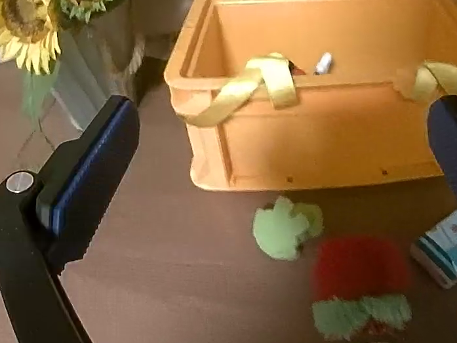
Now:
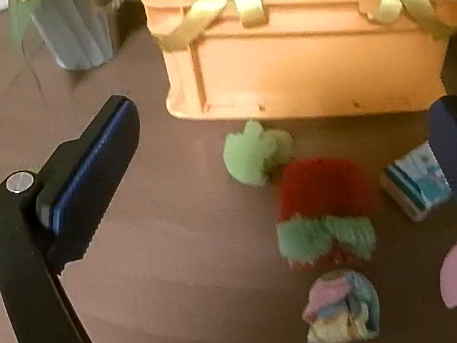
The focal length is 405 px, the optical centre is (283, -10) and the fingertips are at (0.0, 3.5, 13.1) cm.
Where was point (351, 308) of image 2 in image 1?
out of view
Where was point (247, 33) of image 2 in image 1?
[278, 113]
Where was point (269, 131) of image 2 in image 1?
[300, 207]
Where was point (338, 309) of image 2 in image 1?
out of view
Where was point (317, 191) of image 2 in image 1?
[352, 271]
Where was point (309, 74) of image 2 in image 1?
[338, 145]
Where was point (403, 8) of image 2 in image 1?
[437, 85]
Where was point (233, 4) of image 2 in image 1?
[264, 88]
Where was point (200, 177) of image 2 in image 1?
[231, 252]
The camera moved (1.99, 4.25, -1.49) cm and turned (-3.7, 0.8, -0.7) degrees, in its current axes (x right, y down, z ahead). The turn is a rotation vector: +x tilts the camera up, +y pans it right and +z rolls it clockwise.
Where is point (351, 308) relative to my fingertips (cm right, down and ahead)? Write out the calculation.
In image 1: out of view, so can't triangulate
Estimated depth: about 19.2 cm
Right of the camera: about 4.3 cm
Down from the camera: about 19.8 cm
Offset = (right, down, depth) - fingertips = (4.3, 19.8, 19.2) - (0.0, 3.5, 13.1) = (4.3, 16.3, 6.1) cm
If I closed now, would that point be between the fingertips? no
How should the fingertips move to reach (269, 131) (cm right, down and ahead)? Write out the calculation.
In image 1: (300, 207)
Lens distortion: too large to triangulate
Estimated depth: about 34.9 cm
Right of the camera: about -1.2 cm
Down from the camera: about 12.7 cm
Offset = (right, down, depth) - fingertips = (-1.2, 12.7, 34.9) - (0.0, 3.5, 13.1) = (-1.2, 9.2, 21.8) cm
If I closed now, would that point be between the fingertips? no
